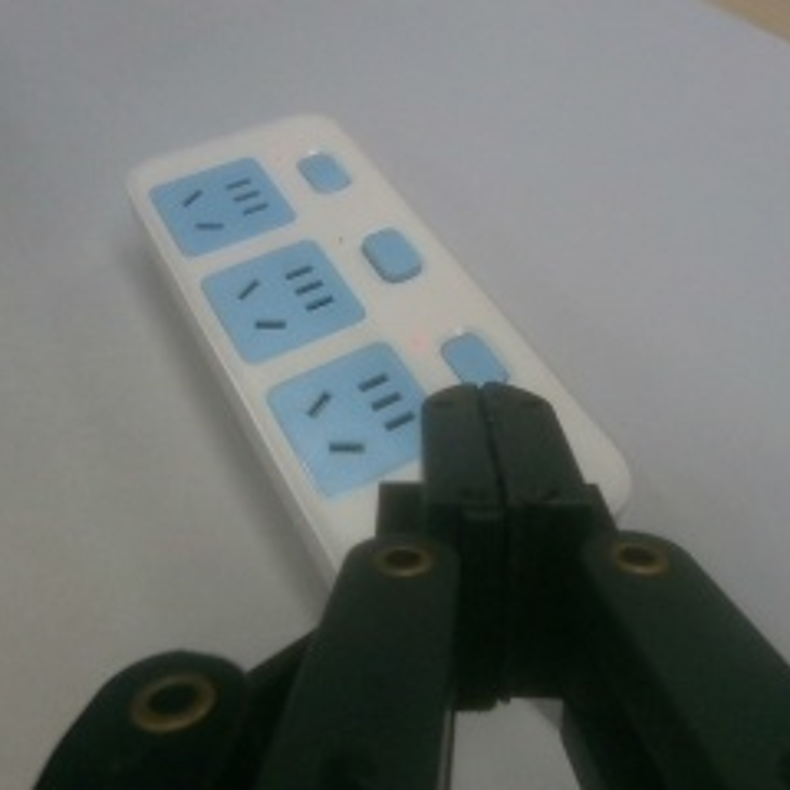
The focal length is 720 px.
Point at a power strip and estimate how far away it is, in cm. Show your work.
Location: (347, 320)
Edges: (237, 413), (476, 287)
Apparent size = √((476 - 237)² + (413 - 287)²) = 270 px
Real size ≈ 7.2 cm
Distance from the camera = focal length × real size / apparent size = 720 × 7.2 / 270 = 19.2 cm
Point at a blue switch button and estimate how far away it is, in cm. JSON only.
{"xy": [469, 353], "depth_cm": 18.2}
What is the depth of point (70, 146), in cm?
26.6
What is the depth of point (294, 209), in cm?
21.0
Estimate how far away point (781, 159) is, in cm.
28.0
